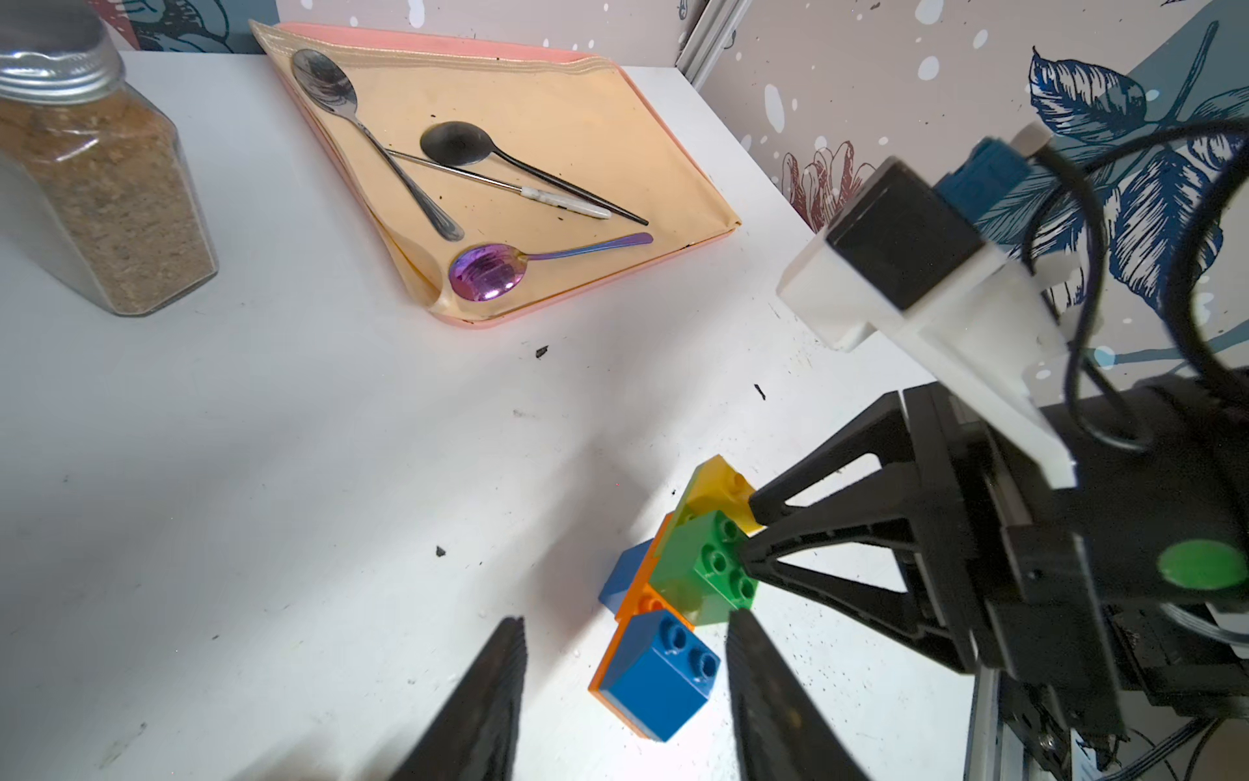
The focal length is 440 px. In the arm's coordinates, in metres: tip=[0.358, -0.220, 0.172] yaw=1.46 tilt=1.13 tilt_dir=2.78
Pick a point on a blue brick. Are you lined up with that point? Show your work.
Blue brick: at (661, 673)
Spot straight below the gripper: (472, 671)
Gap right in the picture ≈ 0.051 m
Gap up in the picture ≈ -0.003 m
Picture right, in the arm's axes = (cos(yaw), sin(yaw)) = (cos(1.46), sin(1.46)) = (0.111, 0.994)
Picture up, in the arm's axes = (-sin(yaw), cos(yaw)) = (-0.994, 0.111)
Move = gap right × picture right + gap up × picture up = 0.051 × (0.111, 0.994) + (-0.003) × (-0.994, 0.111) = (0.009, 0.050) m
Goal = tip + move = (0.358, -0.220) + (0.009, 0.050) = (0.367, -0.170) m
Distance to move = √(0.009² + 0.050²) = 0.051 m
Lined up (within 0.02 m)? 0.051 ≥ 0.02, so no
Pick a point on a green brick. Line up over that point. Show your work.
Green brick: at (700, 578)
Spot straight below the gripper: (472, 671)
Gap right in the picture ≈ 0.070 m
Gap up in the picture ≈ 0.028 m
Picture right, in the arm's axes = (cos(yaw), sin(yaw)) = (cos(1.46), sin(1.46)) = (0.111, 0.994)
Picture up, in the arm's axes = (-sin(yaw), cos(yaw)) = (-0.994, 0.111)
Move = gap right × picture right + gap up × picture up = 0.070 × (0.111, 0.994) + 0.028 × (-0.994, 0.111) = (-0.020, 0.073) m
Goal = tip + move = (0.358, -0.220) + (-0.020, 0.073) = (0.338, -0.147) m
Distance to move = √((-0.020)² + 0.073²) = 0.076 m
Lined up to begin with (within 0.02 m)? 0.076 ≥ 0.02, so no
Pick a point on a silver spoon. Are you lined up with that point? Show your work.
Silver spoon: at (322, 79)
Spot straight below the gripper: (472, 671)
Gap right in the picture ≈ -0.171 m
Gap up in the picture ≈ 0.327 m
Picture right, in the arm's axes = (cos(yaw), sin(yaw)) = (cos(1.46), sin(1.46)) = (0.111, 0.994)
Picture up, in the arm's axes = (-sin(yaw), cos(yaw)) = (-0.994, 0.111)
Move = gap right × picture right + gap up × picture up = -0.171 × (0.111, 0.994) + 0.327 × (-0.994, 0.111) = (-0.344, -0.134) m
Goal = tip + move = (0.358, -0.220) + (-0.344, -0.134) = (0.014, -0.354) m
Distance to move = √((-0.344)² + (-0.134)²) = 0.369 m
Lined up (within 0.02 m)? 0.369 ≥ 0.02, so no
